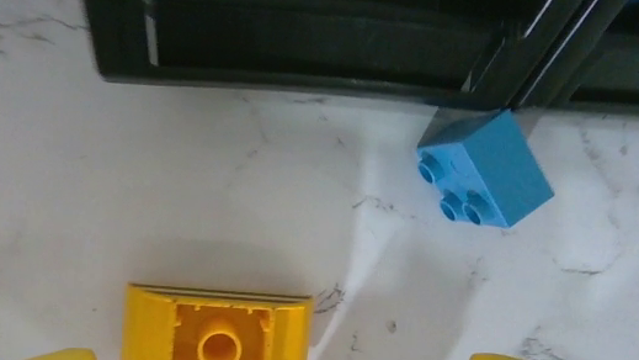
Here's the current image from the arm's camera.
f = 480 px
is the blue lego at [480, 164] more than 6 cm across no
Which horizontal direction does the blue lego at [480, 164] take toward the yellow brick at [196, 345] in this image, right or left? left
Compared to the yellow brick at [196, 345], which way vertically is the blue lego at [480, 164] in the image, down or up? up
